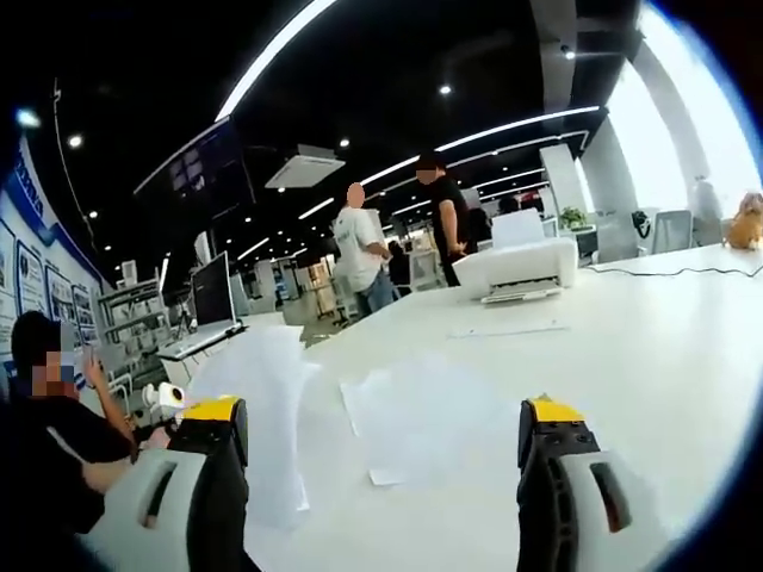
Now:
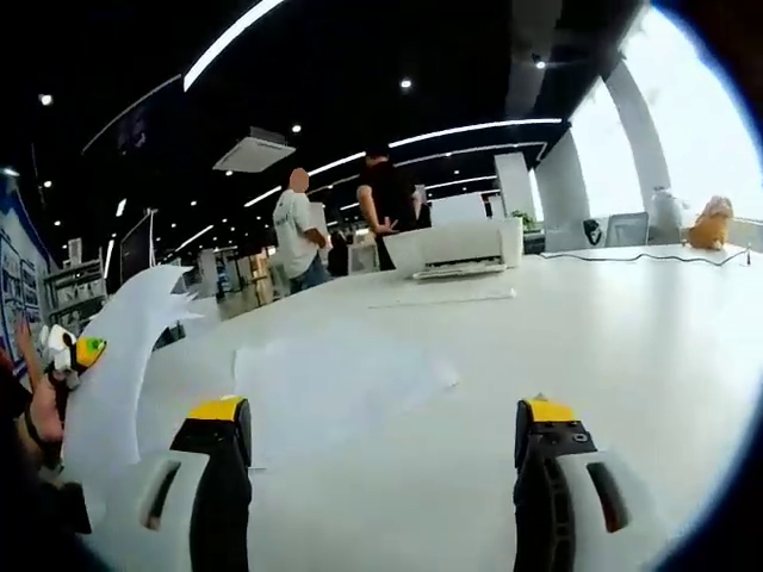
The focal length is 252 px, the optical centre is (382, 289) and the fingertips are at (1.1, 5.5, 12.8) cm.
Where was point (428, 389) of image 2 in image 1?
[503, 422]
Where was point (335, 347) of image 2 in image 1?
[426, 383]
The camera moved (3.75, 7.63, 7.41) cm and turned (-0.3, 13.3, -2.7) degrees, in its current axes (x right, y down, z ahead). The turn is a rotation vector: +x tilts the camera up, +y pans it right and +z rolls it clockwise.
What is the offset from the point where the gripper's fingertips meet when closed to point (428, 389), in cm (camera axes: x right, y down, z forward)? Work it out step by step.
Match in image 1: (503, 422)
Lens distortion: too large to triangulate
Depth by eye ≈ 19.8 cm
Right of the camera ≈ 3.9 cm
Down from the camera ≈ 8.4 cm
Offset = (right, down, depth) − fingertips = (3.9, 8.4, 19.8) − (1.1, 5.5, 12.8) = (2.8, 2.9, 7.0) cm
Between the fingers? no
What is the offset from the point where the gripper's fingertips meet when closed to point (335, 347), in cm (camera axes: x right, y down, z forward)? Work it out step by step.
Match in image 1: (426, 383)
Lens distortion: too large to triangulate
Depth by eye ≈ 33.3 cm
Right of the camera ≈ -6.4 cm
Down from the camera ≈ 7.9 cm
Offset = (right, down, depth) − fingertips = (-6.4, 7.9, 33.3) − (1.1, 5.5, 12.8) = (-7.5, 2.4, 20.5) cm
Between the fingers? no
